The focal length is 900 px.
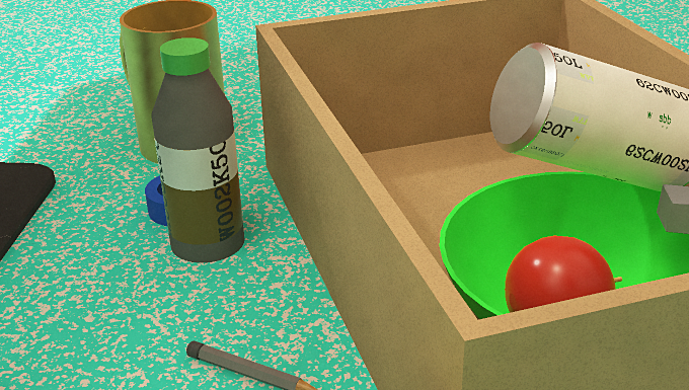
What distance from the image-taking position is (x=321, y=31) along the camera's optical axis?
0.68 m

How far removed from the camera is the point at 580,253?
0.46m

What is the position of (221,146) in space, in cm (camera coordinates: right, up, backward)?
(-7.9, 3.1, -58.2)

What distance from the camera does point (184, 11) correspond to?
745mm

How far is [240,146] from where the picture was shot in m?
0.76

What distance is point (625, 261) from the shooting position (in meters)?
0.58

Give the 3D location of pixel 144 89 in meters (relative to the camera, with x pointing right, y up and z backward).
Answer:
(-0.157, 0.083, -0.709)

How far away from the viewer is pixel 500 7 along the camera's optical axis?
71.4cm

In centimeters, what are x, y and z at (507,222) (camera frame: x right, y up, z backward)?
(10.7, -1.8, -59.4)

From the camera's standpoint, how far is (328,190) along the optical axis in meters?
0.54

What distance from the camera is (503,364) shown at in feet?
1.22

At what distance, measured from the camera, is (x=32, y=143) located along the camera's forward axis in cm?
77.7

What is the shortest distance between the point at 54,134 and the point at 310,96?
12.93 inches

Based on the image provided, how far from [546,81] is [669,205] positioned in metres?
0.11

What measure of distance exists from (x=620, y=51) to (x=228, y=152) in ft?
0.97
